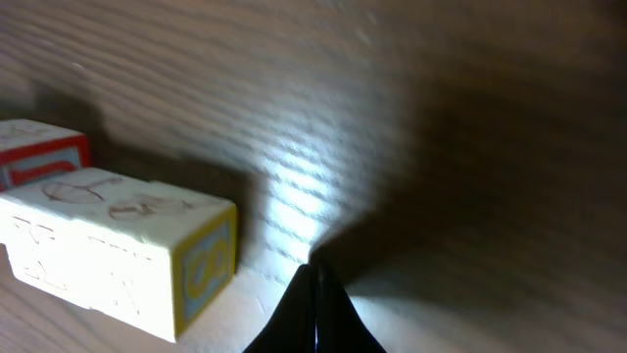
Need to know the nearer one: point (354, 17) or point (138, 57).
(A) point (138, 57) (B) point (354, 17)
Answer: B
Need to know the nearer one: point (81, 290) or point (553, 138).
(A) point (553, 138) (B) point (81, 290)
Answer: A
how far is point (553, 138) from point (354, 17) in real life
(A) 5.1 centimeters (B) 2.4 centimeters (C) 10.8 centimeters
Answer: A
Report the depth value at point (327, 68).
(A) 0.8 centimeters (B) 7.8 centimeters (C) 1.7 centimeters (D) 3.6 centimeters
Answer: B
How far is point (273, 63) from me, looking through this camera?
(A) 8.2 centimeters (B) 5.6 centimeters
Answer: A
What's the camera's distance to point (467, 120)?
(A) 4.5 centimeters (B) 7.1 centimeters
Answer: B
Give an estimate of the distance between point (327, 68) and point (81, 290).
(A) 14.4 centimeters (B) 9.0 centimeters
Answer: B
